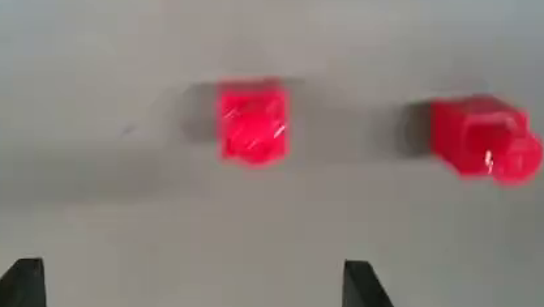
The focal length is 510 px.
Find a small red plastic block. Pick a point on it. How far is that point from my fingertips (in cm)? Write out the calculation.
Where the fingertips would meet: at (197, 268), depth: about 15.6 cm
Small red plastic block: at (480, 135), depth: about 24.7 cm
Forward = object depth - fingertip depth = 24.7 - 15.6 = 9.1 cm
Right of the fingertips: about 13.4 cm
Down from the fingertips: about -3.5 cm
Total distance = sqrt(forward^2 + right^2 + down^2) = sqrt(9.1^2 + 13.4^2 + (-3.5)^2) = 16.6 cm
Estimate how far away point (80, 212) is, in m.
0.303
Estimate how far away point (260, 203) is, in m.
0.300
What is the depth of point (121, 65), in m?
0.280
